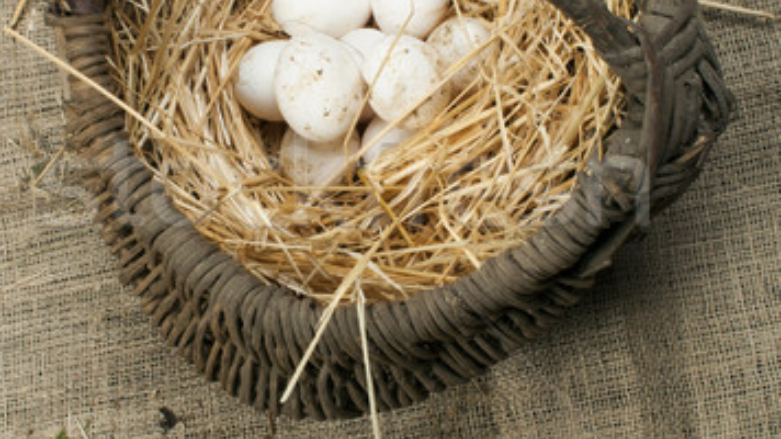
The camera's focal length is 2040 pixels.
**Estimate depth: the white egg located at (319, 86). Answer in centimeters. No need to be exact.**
roughly 111 cm

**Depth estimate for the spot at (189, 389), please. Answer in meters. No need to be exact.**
roughly 1.17 m

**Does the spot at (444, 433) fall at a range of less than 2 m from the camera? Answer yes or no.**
yes

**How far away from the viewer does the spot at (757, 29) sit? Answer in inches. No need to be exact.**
roughly 46 in

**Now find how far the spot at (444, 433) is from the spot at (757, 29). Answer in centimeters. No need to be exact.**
roughly 30 cm

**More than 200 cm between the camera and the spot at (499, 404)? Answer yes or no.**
no

